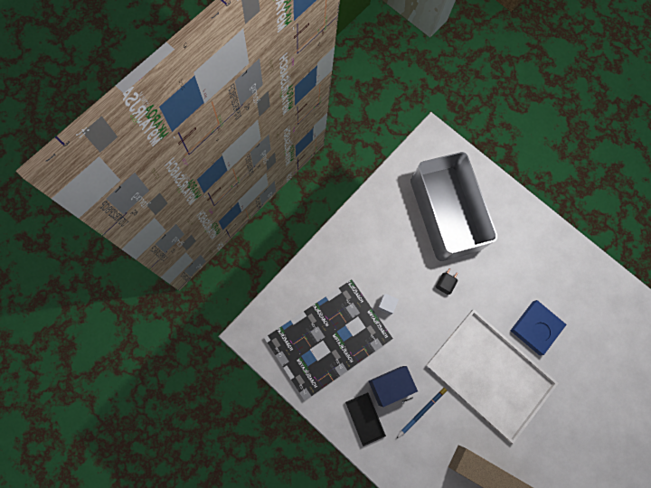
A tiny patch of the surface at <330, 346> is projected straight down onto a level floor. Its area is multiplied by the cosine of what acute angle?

approx. 0 deg

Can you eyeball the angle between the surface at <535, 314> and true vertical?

approx. 90 deg

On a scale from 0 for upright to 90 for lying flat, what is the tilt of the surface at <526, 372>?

approx. 90 deg

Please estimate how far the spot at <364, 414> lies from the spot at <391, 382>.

approx. 4 inches

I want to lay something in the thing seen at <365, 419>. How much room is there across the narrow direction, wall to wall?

approx. 2 inches

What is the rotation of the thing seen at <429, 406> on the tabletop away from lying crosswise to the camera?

approx. 42 deg

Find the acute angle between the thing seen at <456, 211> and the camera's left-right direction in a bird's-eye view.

approx. 74 deg

